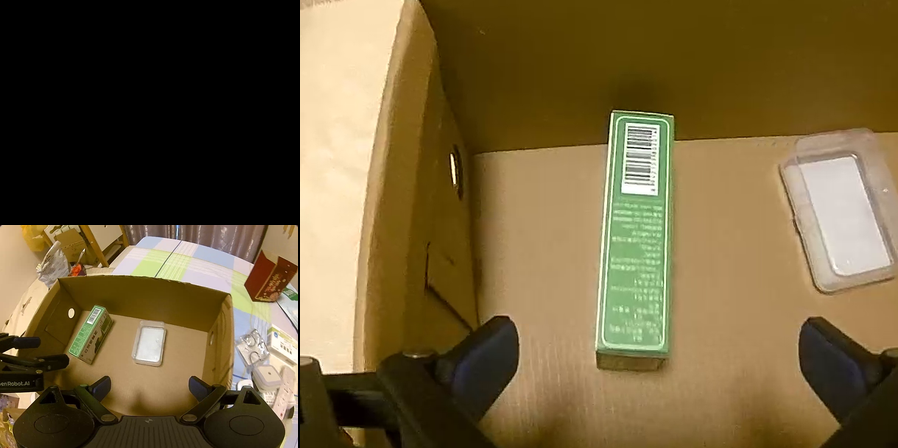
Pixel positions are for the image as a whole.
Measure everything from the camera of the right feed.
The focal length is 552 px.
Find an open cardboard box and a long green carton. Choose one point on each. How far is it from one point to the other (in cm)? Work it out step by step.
Open cardboard box: at (745, 48), depth ≈ 25.2 cm
Long green carton: at (635, 239), depth ≈ 23.1 cm
Difference in the image plane ≈ 10.1 cm
Depth difference = 25.2 - 23.1 = 2.1 cm
Straight-line distance = √(difference in the image plane² + depth difference²) = √(10.1² + 2.1²) = 10.3 cm
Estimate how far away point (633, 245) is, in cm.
23.0
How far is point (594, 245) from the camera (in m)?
0.286
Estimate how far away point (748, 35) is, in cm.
24.4
